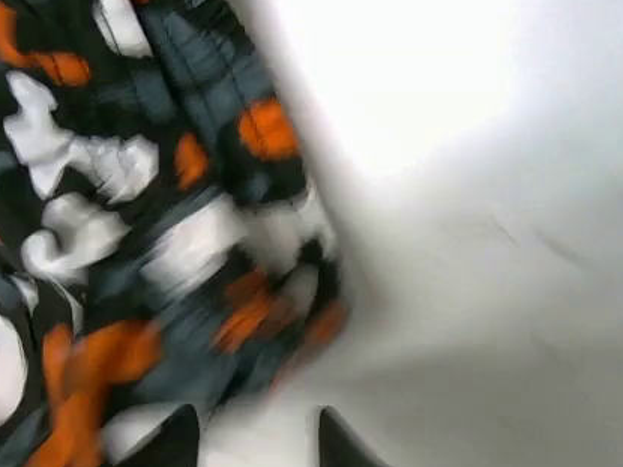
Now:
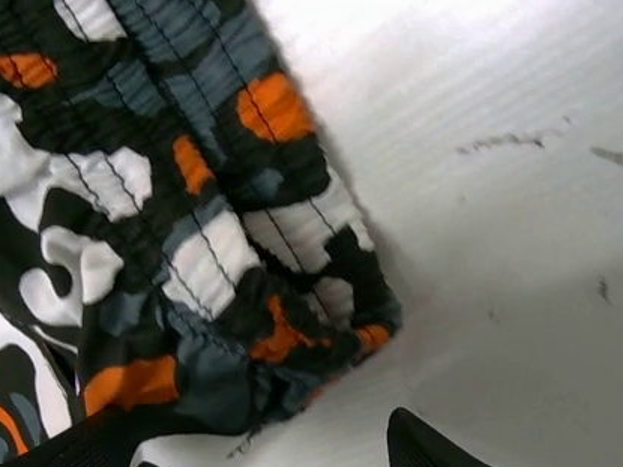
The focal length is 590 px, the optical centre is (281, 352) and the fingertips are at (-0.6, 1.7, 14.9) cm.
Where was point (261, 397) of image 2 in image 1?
[225, 379]
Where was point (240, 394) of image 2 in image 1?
[208, 372]
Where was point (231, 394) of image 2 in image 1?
[199, 369]
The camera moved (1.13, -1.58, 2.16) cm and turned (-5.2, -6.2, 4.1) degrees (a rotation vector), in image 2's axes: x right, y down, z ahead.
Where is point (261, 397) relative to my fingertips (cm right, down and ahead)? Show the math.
Match in image 1: (225, 379)
Lens distortion: small
With the camera's turn undone = (225, 379) rotated by (5.2, 6.2, -4.1) degrees = (289, 327)
Shift in y = 327 − 397 = -70 px
Pixels from centre = 327 − 352 = -25 px
Depth = (focal length × move down − pixels from centre × move ahead) / shift = (590 × (-1.58) − (-25) × 2.16) / (-70) = (-932.2 − (-54)) / (-70) = -878.2 / (-70) = 12.5 cm
Right of the camera = (x − centre x) × depth / focal length = (261 − 281) × 12.5 / 590 = -0.4 cm
Down from the camera = (y − centre y) × depth / focal length = (397 − 352) × 12.5 / 590 = 1.0 cm
From the fingertips = (right, down, depth) − fingertips = (-0.4, 1.0, 12.5) − (-0.6, 1.7, 14.9) = (0.2, -0.7, -2.4) cm
Is that point where the fingertips would close? no
